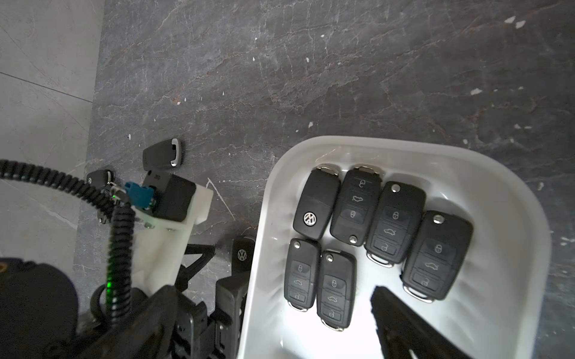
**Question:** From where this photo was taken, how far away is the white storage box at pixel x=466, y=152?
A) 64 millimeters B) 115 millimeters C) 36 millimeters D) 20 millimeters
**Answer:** B)

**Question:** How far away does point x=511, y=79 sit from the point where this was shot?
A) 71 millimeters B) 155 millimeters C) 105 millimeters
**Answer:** B)

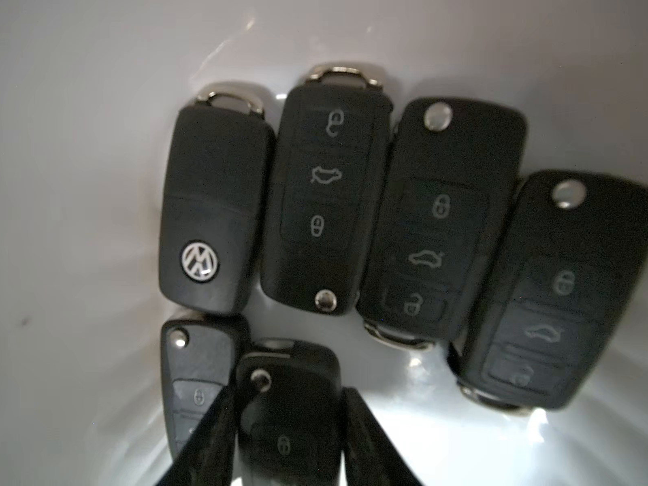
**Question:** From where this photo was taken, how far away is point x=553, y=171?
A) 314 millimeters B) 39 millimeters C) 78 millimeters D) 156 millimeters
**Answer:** C)

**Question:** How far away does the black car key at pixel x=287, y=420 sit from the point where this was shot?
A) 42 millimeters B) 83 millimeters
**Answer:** B)

